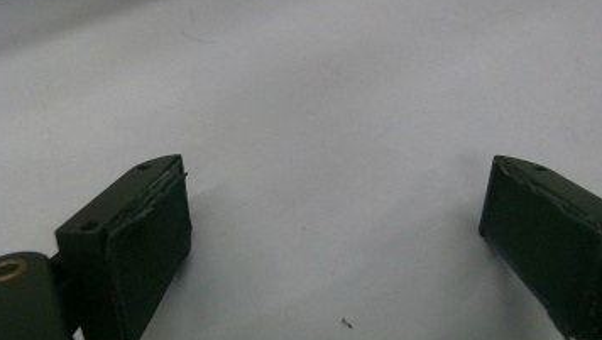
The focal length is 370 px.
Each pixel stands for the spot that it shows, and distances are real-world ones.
> Please give distance of the spot at x=156, y=168 from the spot at x=339, y=90. Answer in a sentence.
distance from the spot at x=156, y=168 to the spot at x=339, y=90 is roughly 68 mm
> Please give distance of the spot at x=579, y=158 from the spot at x=198, y=39. Answer in a sentence.
distance from the spot at x=579, y=158 to the spot at x=198, y=39 is roughly 136 mm
> Please give distance of the spot at x=229, y=54 from the spot at x=474, y=200. Answer in a sentence.
distance from the spot at x=229, y=54 to the spot at x=474, y=200 is roughly 96 mm
